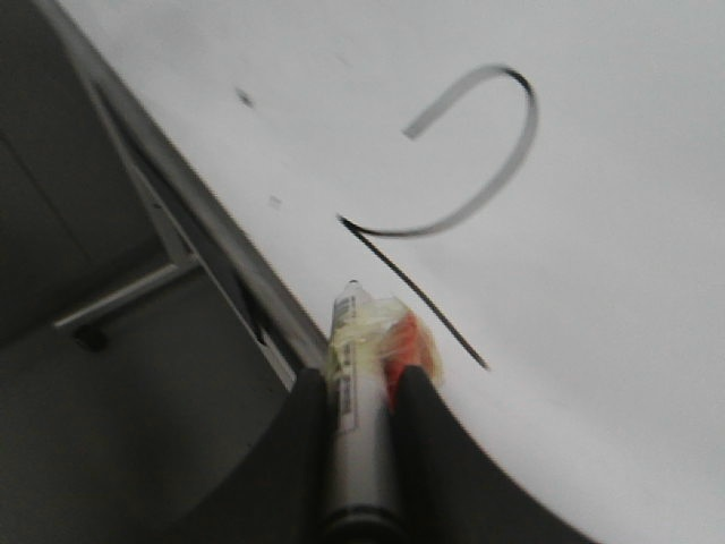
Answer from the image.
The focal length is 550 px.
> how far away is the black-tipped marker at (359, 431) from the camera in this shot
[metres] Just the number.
0.095
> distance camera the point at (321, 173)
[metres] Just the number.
0.299
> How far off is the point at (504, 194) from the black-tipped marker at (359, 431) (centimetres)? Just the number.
16.3
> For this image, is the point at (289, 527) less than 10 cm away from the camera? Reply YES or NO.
YES
